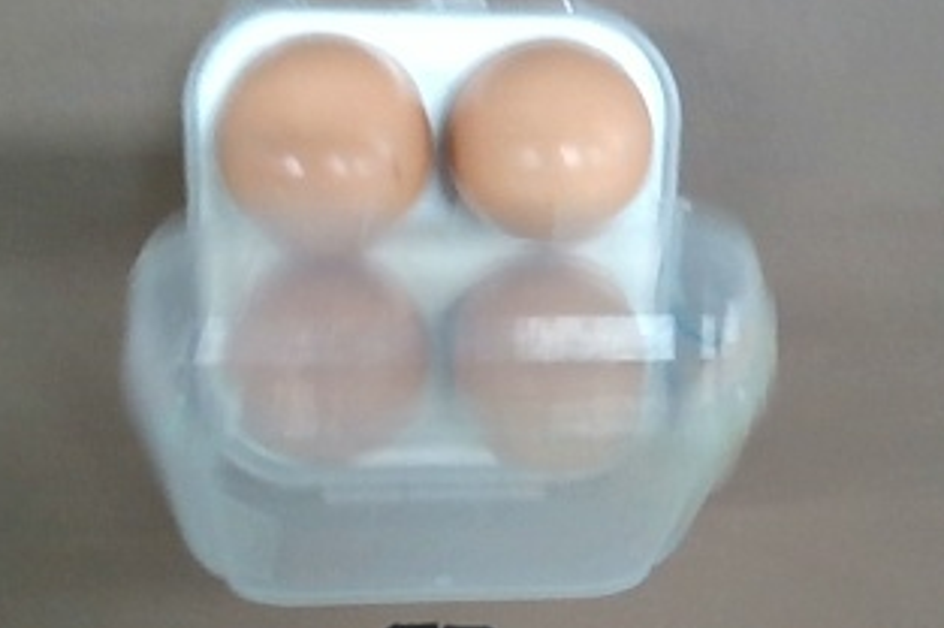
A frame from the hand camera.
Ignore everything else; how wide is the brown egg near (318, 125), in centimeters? 4.2 centimeters
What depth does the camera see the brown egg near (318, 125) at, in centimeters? 22.1 centimeters
